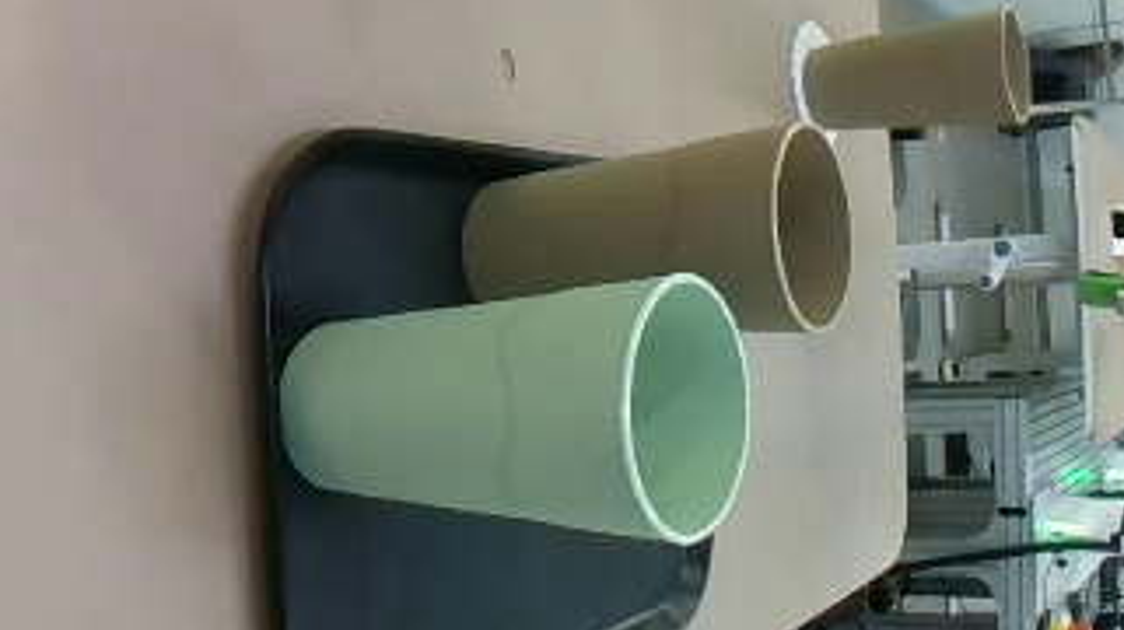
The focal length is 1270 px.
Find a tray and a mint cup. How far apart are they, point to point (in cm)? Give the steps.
Tray: at (428, 624), depth ≈ 52.9 cm
Mint cup: at (583, 411), depth ≈ 37.8 cm
Difference in the image plane ≈ 12.9 cm
Depth difference = 52.9 - 37.8 = 15.1 cm
Distance = sqrt(difference in the image plane^2 + depth difference^2) = sqrt(12.9^2 + 15.1^2) = 19.9 cm
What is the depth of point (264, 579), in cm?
45.5
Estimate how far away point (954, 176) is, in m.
4.38
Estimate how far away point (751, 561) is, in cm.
80.9
